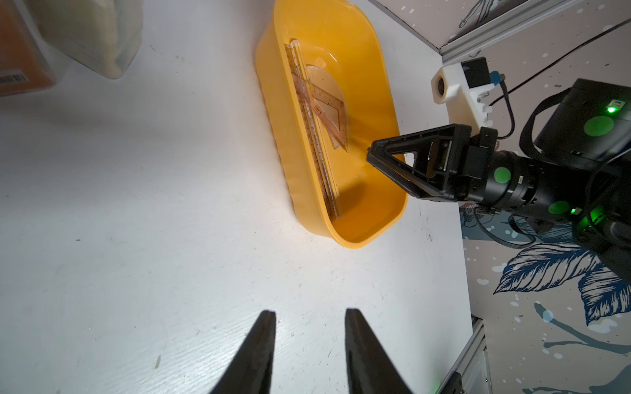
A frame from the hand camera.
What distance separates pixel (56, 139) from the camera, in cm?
I'd estimate 14.5 cm.
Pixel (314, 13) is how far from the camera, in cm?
It's 24.2 cm away.
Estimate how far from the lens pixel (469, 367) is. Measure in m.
Its depth is about 0.546 m.
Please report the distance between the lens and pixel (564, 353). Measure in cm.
Depth: 52.7 cm.
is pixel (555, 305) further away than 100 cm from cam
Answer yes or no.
No
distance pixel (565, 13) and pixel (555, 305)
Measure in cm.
~62.1 cm
